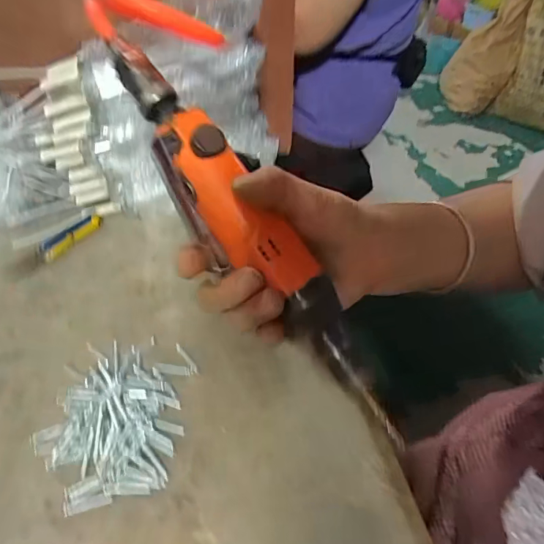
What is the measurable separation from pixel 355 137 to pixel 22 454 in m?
0.94

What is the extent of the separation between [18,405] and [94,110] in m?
0.24

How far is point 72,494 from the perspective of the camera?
24.2 cm

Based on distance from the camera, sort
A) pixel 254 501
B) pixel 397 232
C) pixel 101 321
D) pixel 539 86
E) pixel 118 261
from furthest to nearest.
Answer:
pixel 539 86, pixel 118 261, pixel 101 321, pixel 397 232, pixel 254 501

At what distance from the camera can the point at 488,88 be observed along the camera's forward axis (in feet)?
7.55

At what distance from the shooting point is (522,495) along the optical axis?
244 mm

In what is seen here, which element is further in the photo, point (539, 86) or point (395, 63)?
point (539, 86)

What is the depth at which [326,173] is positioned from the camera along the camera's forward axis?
3.221 ft

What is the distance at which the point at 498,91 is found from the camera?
7.554 ft

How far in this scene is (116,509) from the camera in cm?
24.2

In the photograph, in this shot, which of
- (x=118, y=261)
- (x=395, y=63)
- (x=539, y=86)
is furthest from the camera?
(x=539, y=86)

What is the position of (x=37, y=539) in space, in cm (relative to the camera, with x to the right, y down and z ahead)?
(-13.2, 15.0, 23.2)

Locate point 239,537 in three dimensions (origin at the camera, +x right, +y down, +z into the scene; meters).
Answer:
(-0.018, 0.147, 0.233)

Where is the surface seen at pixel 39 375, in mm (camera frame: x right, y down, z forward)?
(-168, 75, 302)

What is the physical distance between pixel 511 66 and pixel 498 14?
0.855ft

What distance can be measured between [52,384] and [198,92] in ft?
0.83

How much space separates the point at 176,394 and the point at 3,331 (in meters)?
0.16

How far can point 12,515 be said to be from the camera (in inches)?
9.40

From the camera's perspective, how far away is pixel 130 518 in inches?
9.40

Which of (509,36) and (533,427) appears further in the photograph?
(509,36)

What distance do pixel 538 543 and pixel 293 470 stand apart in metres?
0.13

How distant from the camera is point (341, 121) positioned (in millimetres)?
946

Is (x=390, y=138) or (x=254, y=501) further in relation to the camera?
(x=390, y=138)
